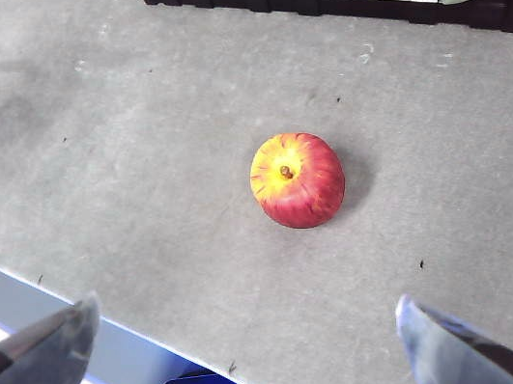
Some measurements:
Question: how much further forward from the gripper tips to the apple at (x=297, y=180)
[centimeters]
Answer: Estimated 18.3 cm.

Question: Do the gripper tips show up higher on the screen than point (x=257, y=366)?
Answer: Yes.

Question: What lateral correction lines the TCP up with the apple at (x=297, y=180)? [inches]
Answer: Roughly 1.3 in to the right for the apple at (x=297, y=180).

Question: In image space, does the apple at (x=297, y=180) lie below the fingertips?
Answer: No.

